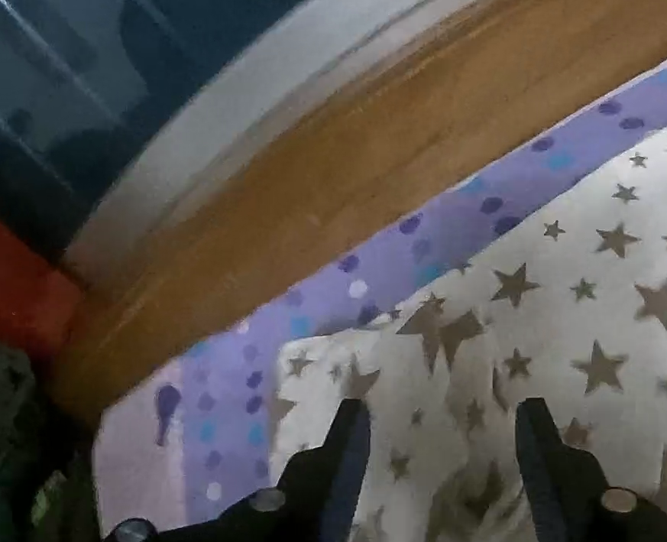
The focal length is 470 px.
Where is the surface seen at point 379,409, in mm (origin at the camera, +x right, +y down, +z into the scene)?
(21, 66, 219)

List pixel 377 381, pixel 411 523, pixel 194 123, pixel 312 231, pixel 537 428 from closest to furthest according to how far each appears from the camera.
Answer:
pixel 537 428 < pixel 411 523 < pixel 377 381 < pixel 312 231 < pixel 194 123

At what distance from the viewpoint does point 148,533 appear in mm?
76

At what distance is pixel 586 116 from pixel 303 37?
235 millimetres

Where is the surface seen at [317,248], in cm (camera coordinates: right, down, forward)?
(-1.1, -1.5, 30.9)

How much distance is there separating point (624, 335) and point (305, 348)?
0.181m

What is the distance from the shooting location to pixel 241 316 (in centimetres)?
33.2

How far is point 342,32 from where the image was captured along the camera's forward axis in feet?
1.176

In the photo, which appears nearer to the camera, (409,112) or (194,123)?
(409,112)

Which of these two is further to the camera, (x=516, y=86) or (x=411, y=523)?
(x=516, y=86)

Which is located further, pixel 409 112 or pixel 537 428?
pixel 409 112

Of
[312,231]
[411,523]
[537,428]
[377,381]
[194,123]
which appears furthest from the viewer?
[194,123]

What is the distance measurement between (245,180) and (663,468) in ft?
0.904

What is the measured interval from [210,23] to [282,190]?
0.188 metres

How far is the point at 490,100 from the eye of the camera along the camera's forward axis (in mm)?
261

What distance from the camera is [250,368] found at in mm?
315

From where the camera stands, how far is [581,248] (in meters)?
0.198

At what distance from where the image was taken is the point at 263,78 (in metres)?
0.377

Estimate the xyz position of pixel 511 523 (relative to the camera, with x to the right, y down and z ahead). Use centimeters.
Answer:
(6.1, 9.2, 14.4)

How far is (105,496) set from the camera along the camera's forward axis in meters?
0.342

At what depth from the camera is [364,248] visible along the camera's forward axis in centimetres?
30.9

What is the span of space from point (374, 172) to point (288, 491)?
224 millimetres

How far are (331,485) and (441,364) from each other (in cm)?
13.1
